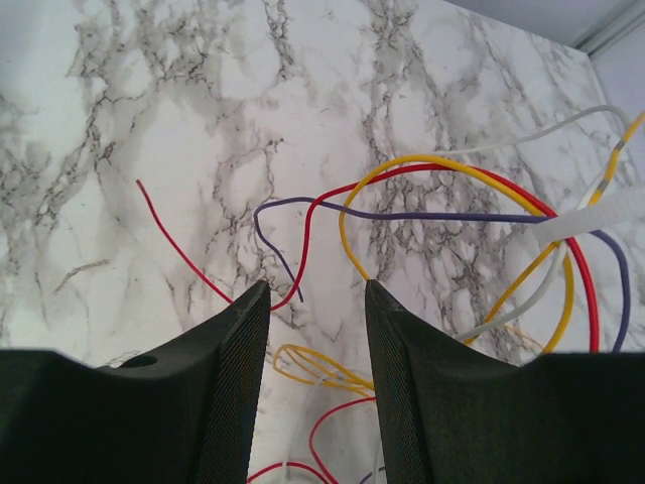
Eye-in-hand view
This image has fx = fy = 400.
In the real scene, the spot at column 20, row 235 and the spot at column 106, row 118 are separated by 93 mm, point to point.
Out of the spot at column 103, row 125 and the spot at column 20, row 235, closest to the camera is the spot at column 20, row 235.
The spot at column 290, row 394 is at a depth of 243 mm.
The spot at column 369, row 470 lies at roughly 245 mm from the camera.
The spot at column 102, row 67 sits 272 mm from the camera.
